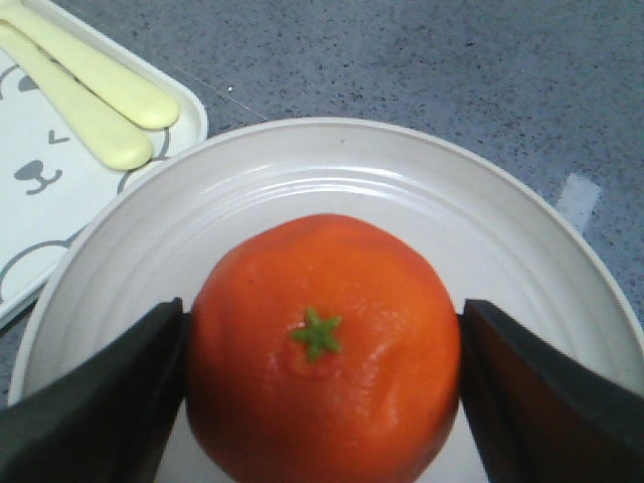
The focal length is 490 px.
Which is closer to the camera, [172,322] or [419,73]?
[172,322]

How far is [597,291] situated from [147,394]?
0.536 ft

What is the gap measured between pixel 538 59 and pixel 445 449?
8.86 inches

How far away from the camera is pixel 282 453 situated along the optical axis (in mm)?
87

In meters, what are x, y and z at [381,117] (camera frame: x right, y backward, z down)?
(0.030, -0.249, -0.051)

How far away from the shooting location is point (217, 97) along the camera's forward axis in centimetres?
24.5

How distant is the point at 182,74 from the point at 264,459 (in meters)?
0.208

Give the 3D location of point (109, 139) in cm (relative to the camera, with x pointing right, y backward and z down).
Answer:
(-9.1, -21.1, -3.4)

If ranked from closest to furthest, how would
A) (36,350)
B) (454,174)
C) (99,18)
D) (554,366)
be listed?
(554,366) < (36,350) < (454,174) < (99,18)

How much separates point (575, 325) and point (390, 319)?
0.415 ft

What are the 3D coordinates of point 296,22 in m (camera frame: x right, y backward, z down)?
(-0.015, -0.284, -0.113)

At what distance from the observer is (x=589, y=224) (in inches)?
8.82

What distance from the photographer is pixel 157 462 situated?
0.099m

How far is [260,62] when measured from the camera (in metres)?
0.262

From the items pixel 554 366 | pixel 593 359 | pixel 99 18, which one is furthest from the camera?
pixel 99 18

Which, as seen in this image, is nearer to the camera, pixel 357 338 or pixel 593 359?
pixel 357 338

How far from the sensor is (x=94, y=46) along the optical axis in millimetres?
238

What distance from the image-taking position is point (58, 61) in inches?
9.07

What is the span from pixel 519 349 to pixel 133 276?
136mm

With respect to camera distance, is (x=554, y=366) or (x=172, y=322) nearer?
(x=554, y=366)

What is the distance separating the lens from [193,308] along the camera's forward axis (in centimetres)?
10.8

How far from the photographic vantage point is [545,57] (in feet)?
0.949
